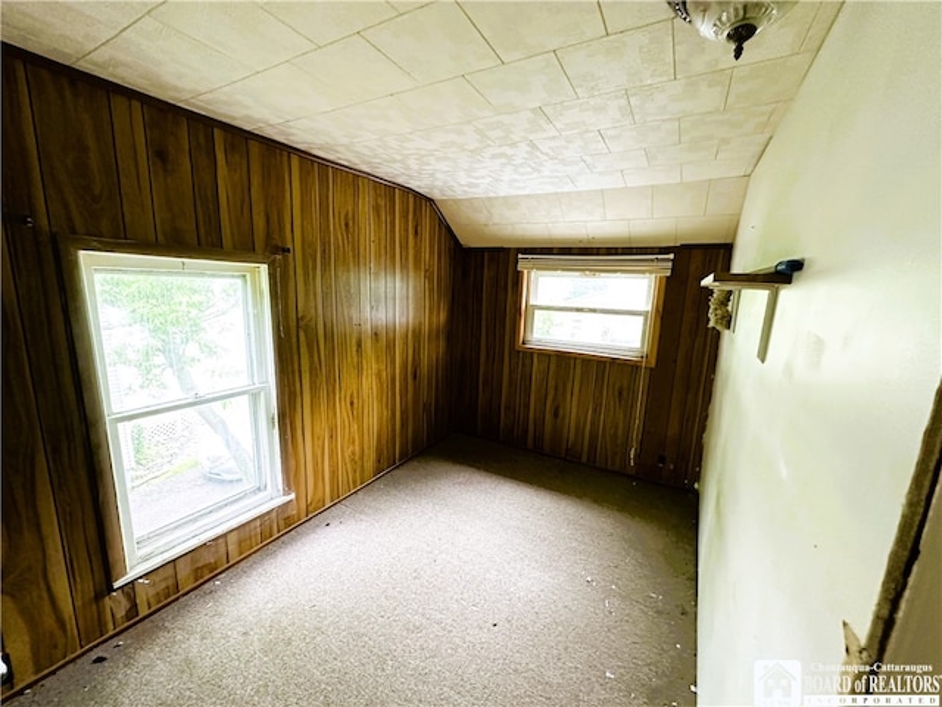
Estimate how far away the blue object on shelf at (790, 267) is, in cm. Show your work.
Opposite edges: (774, 268), (804, 266)
Physical span ~ 8.1 cm
Span in the image = sqrt((804 - 774)**2 + (268 - 266)**2) = 30 px
Focal length ~ 380 px
Depth = focal length * physical span / span in the image = 380 * 8.1 / 30 = 102.6 cm
